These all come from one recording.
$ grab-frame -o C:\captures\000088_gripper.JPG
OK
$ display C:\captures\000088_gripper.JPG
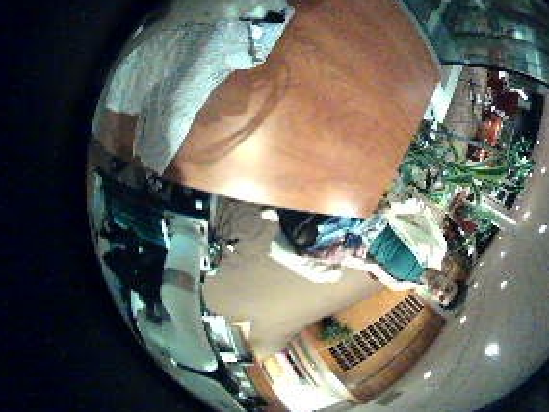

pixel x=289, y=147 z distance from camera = 26cm
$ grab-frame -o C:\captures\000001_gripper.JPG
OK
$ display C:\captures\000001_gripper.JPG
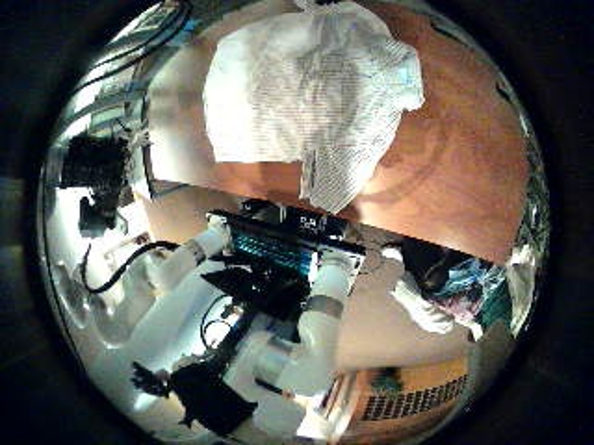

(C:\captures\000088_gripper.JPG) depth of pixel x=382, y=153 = 29cm
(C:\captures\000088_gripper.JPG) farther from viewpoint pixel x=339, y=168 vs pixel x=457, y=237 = pixel x=457, y=237
